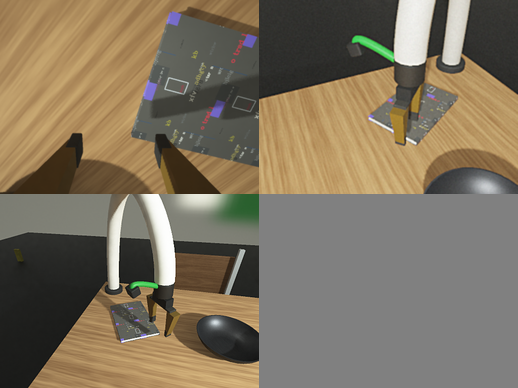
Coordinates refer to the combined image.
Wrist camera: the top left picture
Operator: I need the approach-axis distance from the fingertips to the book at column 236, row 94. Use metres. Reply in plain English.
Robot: Approx. 0.041 meters.
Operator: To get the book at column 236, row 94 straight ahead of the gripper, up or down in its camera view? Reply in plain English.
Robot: Up, in the camera frame.
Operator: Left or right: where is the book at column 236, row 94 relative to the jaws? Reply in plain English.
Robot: Right for the book at column 236, row 94.
